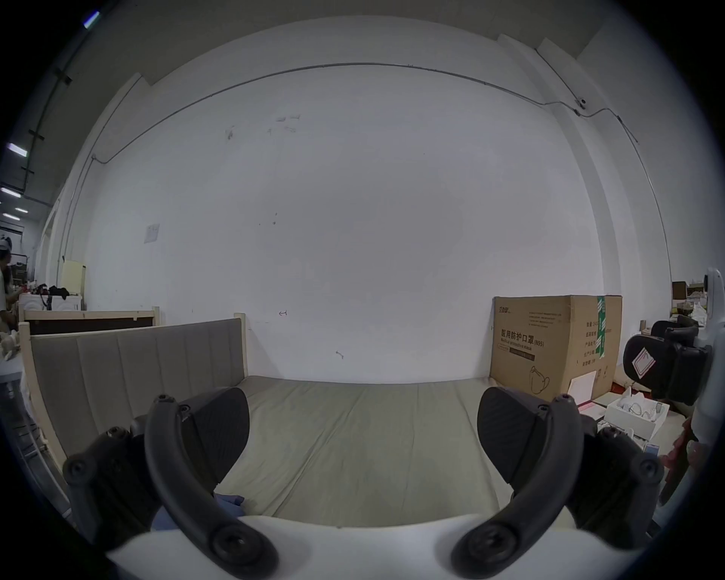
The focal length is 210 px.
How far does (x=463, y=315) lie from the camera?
116.8cm

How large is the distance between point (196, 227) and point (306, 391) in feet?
4.455

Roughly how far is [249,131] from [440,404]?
2.233m

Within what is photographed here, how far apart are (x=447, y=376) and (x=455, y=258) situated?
0.705m

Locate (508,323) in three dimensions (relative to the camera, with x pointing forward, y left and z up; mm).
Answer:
(1001, -804, -177)

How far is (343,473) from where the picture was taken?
43.2 centimetres

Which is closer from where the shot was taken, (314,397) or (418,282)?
(314,397)

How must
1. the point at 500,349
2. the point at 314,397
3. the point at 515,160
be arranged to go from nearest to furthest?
the point at 314,397 → the point at 500,349 → the point at 515,160

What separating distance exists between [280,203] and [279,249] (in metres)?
0.303

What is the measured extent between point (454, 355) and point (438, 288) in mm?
407

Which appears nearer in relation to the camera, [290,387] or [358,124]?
[290,387]

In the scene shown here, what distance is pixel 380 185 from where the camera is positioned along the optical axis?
121.3 centimetres

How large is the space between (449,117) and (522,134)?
2.408 ft

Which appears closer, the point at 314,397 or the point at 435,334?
the point at 314,397

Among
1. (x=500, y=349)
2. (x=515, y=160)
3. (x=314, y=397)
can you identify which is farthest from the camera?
(x=515, y=160)

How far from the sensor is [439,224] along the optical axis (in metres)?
1.195

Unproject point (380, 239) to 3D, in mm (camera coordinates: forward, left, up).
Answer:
(1196, -102, 290)

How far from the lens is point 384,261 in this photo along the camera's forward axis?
1191mm

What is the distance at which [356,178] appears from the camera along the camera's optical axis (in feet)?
3.997

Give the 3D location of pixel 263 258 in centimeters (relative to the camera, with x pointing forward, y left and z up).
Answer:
(120.1, 59.7, 19.4)

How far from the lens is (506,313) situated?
1.031 m

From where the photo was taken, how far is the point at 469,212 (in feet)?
3.920

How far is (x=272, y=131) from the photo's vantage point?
4.105 feet
